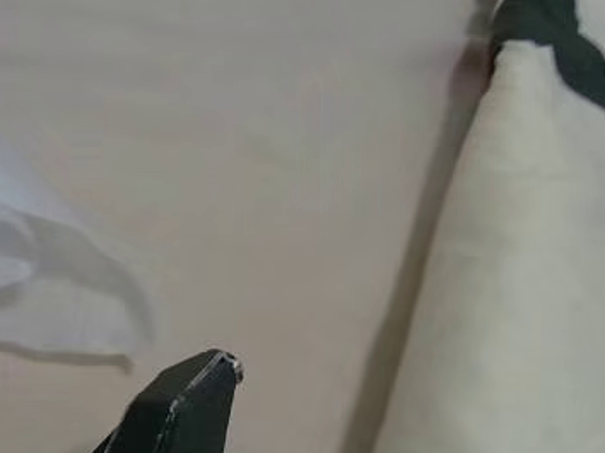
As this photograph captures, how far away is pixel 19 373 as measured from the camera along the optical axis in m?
0.172

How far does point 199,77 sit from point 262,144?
0.035 m

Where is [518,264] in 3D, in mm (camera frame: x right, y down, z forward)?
(73, 13, 229)

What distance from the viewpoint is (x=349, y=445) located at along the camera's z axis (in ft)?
0.651

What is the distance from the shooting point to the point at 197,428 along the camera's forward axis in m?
0.091

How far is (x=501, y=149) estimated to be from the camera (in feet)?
0.895

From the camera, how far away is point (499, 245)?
0.232 metres

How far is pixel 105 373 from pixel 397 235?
0.433 ft

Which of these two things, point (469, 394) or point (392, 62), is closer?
point (469, 394)

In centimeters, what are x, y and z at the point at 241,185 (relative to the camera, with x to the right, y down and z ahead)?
(-2.1, -1.4, 25.9)

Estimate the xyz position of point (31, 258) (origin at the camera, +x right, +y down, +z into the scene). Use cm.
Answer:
(-6.8, 0.9, 18.8)

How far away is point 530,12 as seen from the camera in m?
0.374

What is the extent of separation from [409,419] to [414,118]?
0.177 meters

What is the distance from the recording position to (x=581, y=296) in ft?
0.774

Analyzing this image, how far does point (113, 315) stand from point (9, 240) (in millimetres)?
31

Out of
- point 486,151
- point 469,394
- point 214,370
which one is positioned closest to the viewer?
point 214,370

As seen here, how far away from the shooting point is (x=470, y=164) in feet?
0.890

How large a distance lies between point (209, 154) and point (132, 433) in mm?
186

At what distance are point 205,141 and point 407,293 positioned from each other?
0.304 feet

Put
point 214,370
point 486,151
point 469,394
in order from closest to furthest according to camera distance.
point 214,370
point 469,394
point 486,151

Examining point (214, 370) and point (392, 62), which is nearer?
point (214, 370)

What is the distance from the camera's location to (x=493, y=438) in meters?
0.174
